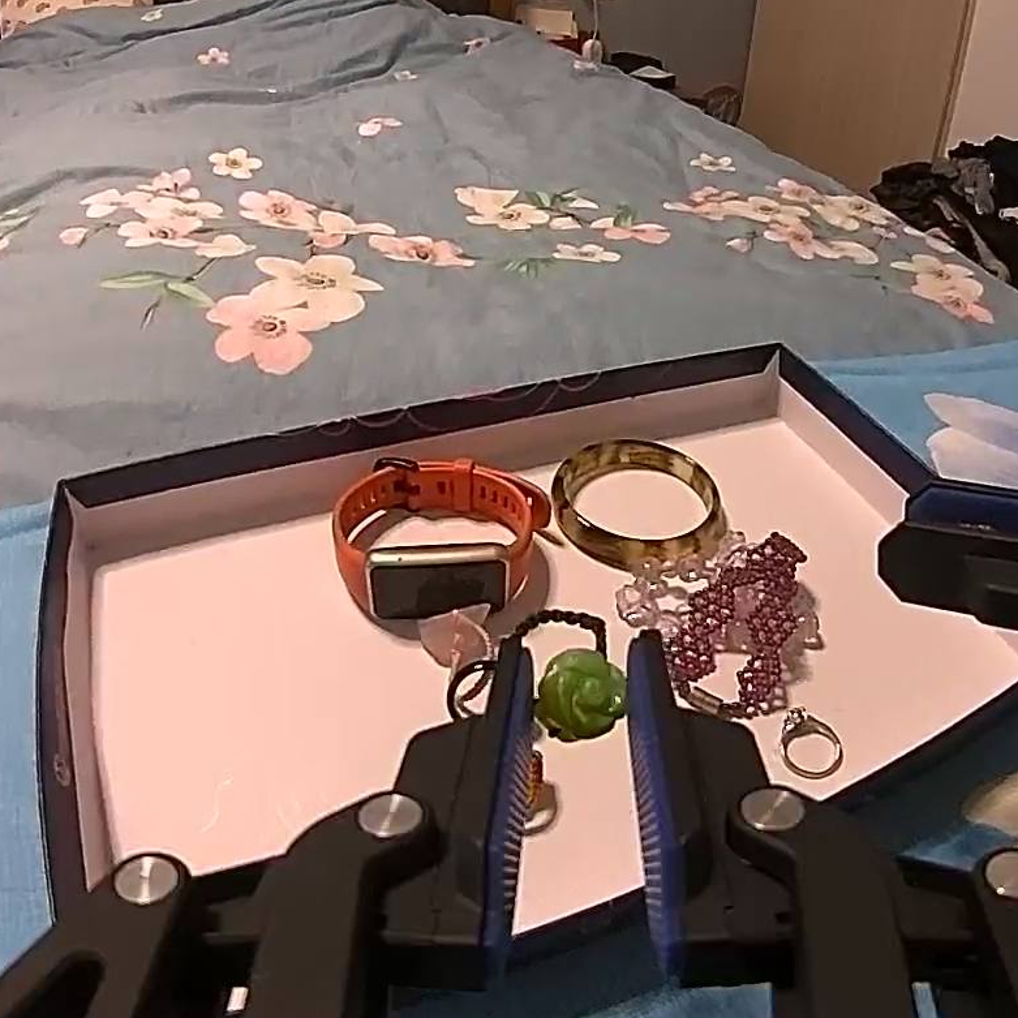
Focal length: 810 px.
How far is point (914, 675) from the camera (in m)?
0.241
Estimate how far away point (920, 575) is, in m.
0.153
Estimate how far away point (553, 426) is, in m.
0.311
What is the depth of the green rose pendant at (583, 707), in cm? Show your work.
Actual size ≈ 1.5 cm
Edges: (563, 650), (594, 739)
Size in pixels = √((594 − 563)² + (739 − 650)²) = 94 px
Depth = focal length × actual size ÷ size in pixels = 810 × 1.5 ÷ 94 = 12.9 cm
